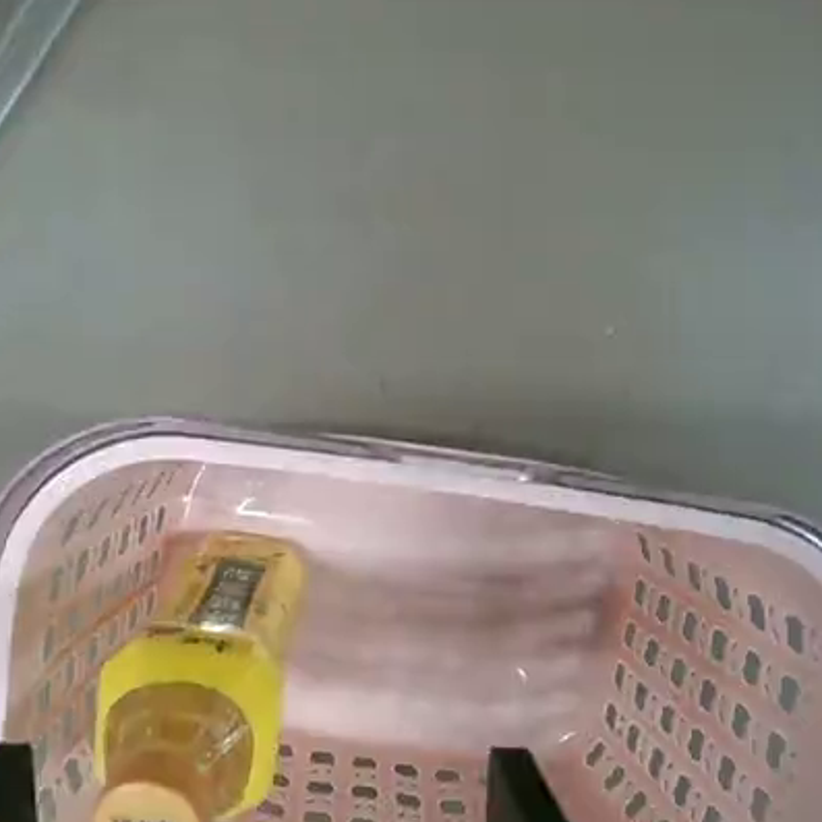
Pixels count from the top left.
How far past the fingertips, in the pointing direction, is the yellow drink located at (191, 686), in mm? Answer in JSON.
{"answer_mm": 93}
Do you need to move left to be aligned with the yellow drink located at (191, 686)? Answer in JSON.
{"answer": true}
